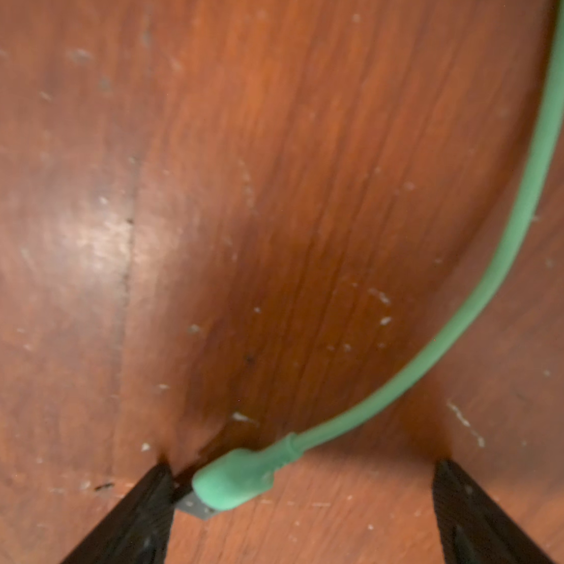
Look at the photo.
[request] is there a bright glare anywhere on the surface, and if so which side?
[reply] yes, on the left side
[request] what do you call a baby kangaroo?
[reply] a baby kangaroo is called a joey.
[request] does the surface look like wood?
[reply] yes, it has a wood grain
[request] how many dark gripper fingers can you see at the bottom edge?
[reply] there are two gripper fingers.
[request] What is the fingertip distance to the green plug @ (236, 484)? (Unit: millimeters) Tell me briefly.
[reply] My estimate: 17 millimetres.
